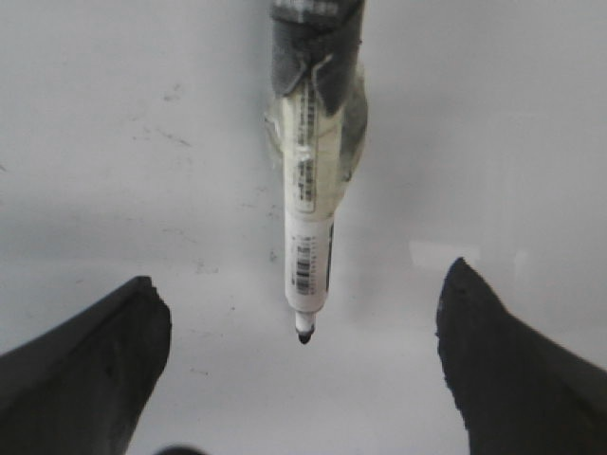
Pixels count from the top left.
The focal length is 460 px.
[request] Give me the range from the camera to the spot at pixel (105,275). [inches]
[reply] 6.6 inches
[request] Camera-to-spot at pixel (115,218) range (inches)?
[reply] 6.1 inches
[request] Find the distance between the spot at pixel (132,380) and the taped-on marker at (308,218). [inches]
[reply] 2.2 inches
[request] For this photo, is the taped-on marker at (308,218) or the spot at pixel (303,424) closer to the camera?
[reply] the taped-on marker at (308,218)
